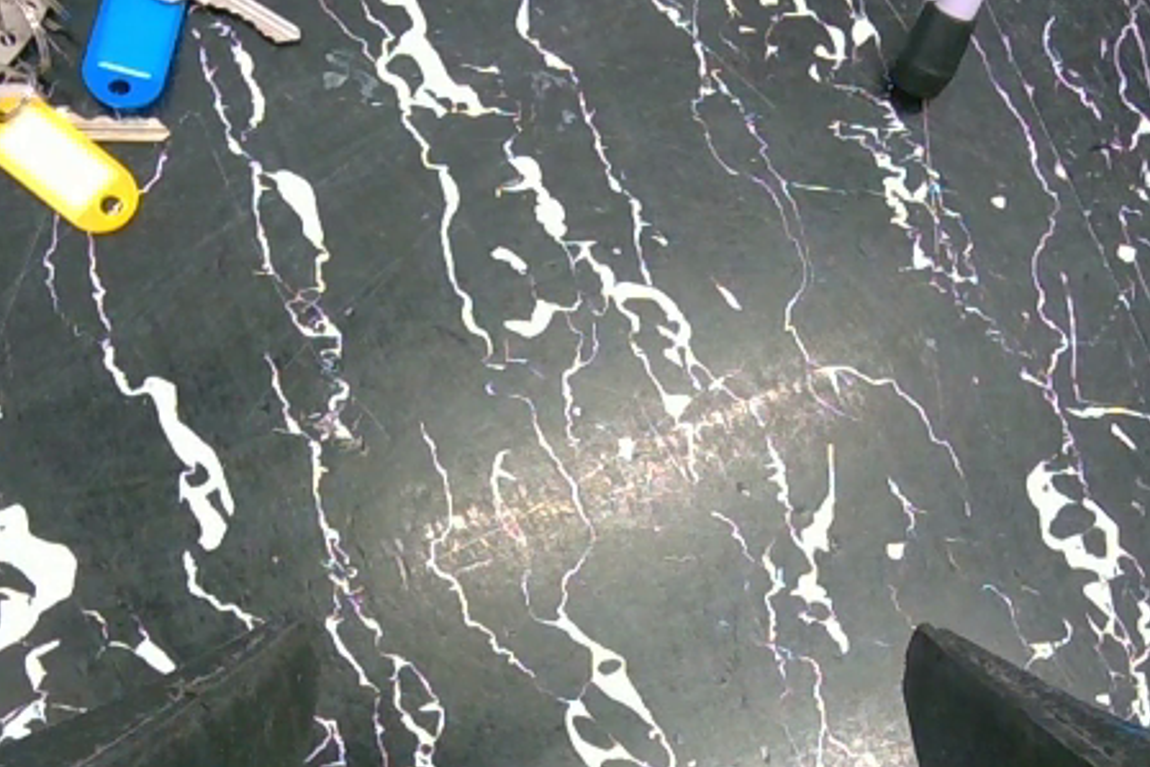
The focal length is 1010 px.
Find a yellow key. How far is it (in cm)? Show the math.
Position in the image: (34, 144)
Endpoints: (34, 190), (79, 134)
Size in the image = √((79 - 34)² + (190 - 134)²) = 72 px
True size ≈ 2.1 cm
Depth = focal length · true size / size in the image = 1010 · 2.1 / 72 = 29.5 cm
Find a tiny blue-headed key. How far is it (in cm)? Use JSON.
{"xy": [124, 62], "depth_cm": 29.1}
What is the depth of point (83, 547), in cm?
27.8
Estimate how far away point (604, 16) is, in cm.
32.4
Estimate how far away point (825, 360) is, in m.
0.320
